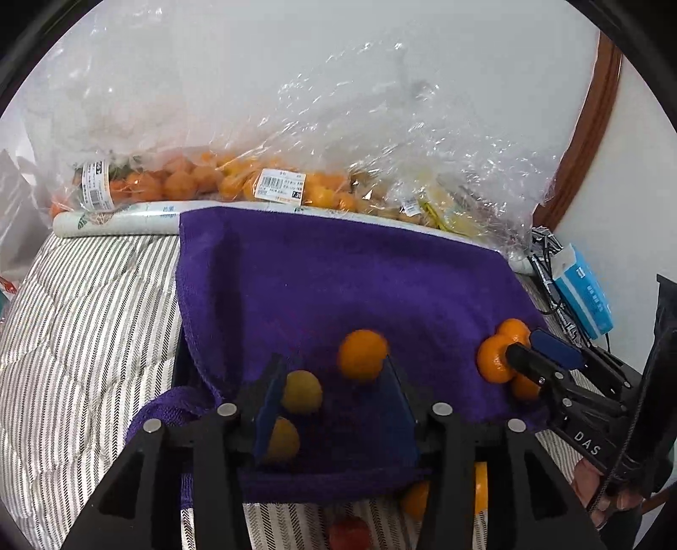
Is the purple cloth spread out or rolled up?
The purple cloth is mostly spread out, with some bunching at its lower left.

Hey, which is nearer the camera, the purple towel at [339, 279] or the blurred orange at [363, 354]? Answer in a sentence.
Of the blurred orange at [363, 354] and the purple towel at [339, 279], the one nearer the lens is the blurred orange.

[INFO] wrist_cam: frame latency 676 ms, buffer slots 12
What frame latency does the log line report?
676 ms

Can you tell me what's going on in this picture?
Two black grippers are over a purple cloth with round orange and brownish items on it, while clear plastic bags of produce sit behind on a striped, quilted surface.

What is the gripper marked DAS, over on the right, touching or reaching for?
It is at a small cluster of round orange fruits on the right.

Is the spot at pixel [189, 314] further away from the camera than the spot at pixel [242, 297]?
no

